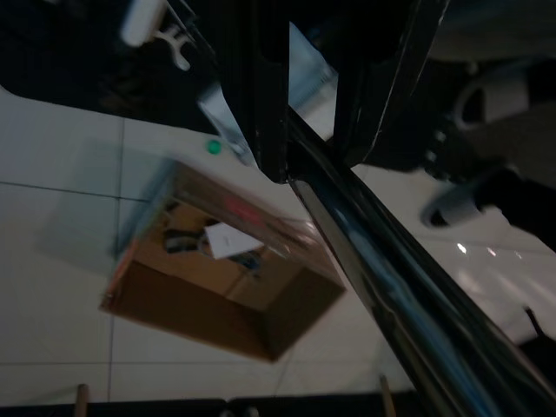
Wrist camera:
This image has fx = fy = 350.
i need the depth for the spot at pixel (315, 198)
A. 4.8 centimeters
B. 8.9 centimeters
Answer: B
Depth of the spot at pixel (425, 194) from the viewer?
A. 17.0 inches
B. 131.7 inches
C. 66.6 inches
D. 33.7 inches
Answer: D
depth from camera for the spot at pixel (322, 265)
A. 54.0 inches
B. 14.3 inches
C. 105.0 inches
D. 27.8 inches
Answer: D
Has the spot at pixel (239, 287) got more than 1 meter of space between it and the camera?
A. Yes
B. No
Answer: B
